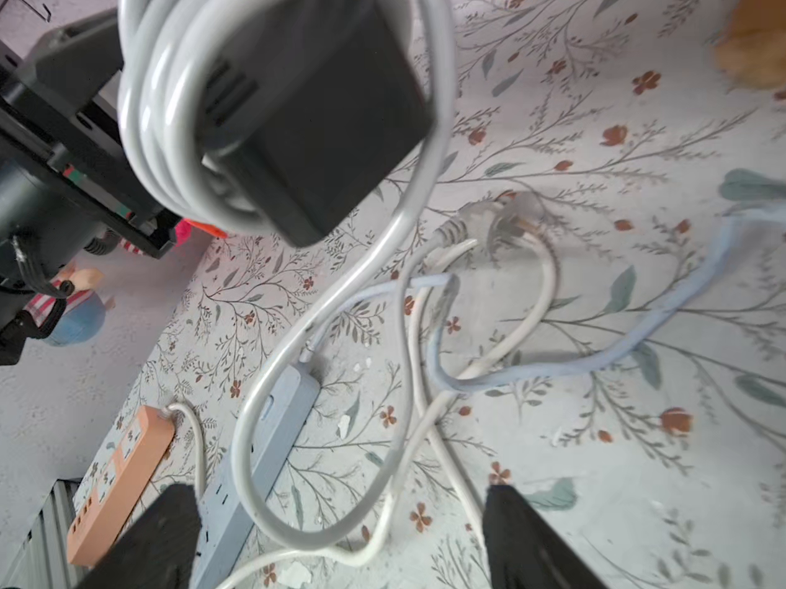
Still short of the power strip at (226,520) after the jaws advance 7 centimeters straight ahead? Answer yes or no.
yes

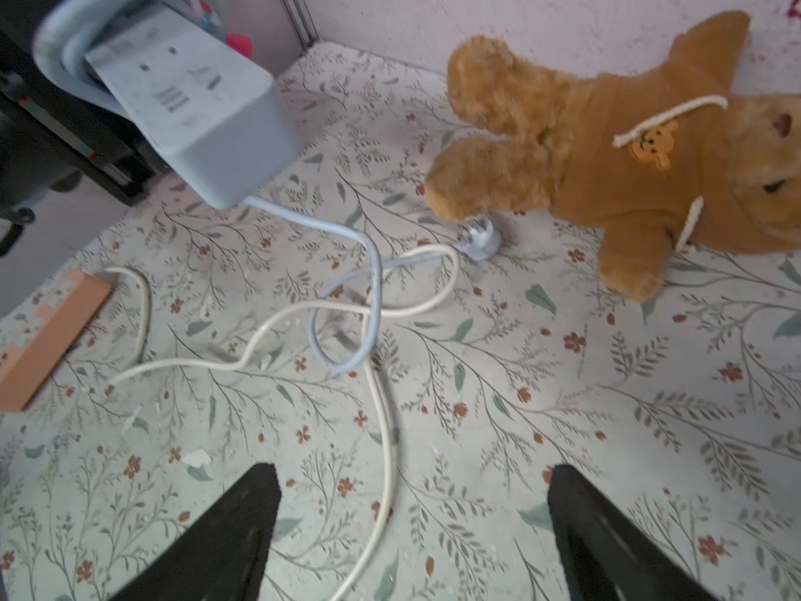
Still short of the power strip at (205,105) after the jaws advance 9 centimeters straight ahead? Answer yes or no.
no

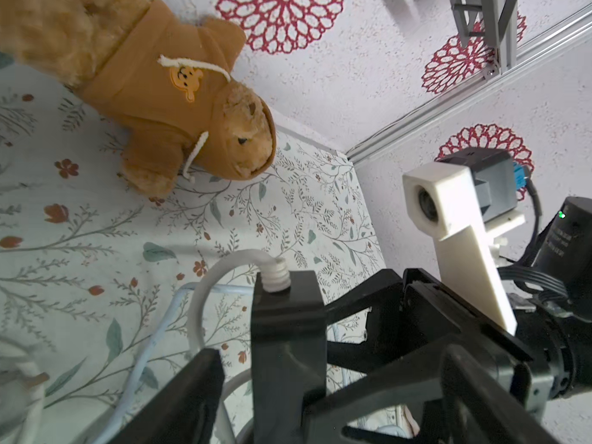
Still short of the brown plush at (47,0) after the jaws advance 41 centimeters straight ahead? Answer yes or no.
no

